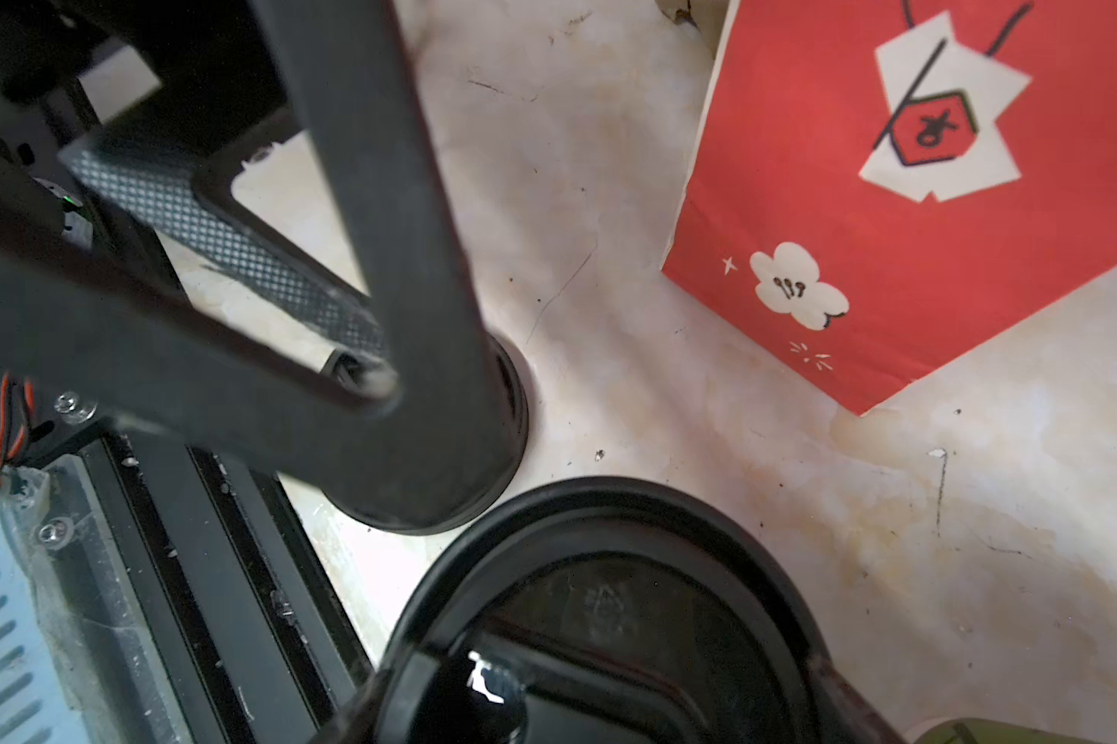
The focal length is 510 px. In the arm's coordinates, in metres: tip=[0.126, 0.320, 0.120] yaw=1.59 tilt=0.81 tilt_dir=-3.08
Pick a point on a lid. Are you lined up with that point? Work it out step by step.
Lid: at (597, 730)
Going straight down, the gripper lands at: (593, 690)
Error right in the image ≈ 0.001 m
Error up in the image ≈ -0.002 m
Image right, in the arm's axes = (cos(yaw), sin(yaw)) = (cos(1.59), sin(1.59)) = (-0.019, 1.000)
Image up, in the arm's axes = (-sin(yaw), cos(yaw)) = (-1.000, -0.019)
Move = error right · image right + error up · image up = 0.001 · (-0.019, 1.000) + (-0.002) · (-1.000, -0.019) = (0.002, 0.001) m
New position = tip + move = (0.126, 0.320) + (0.002, 0.001) = (0.128, 0.321) m
Distance to move = √(0.002² + 0.001²) = 0.002 m
Lined up (within 0.02 m)? 0.002 < 0.02, so yes
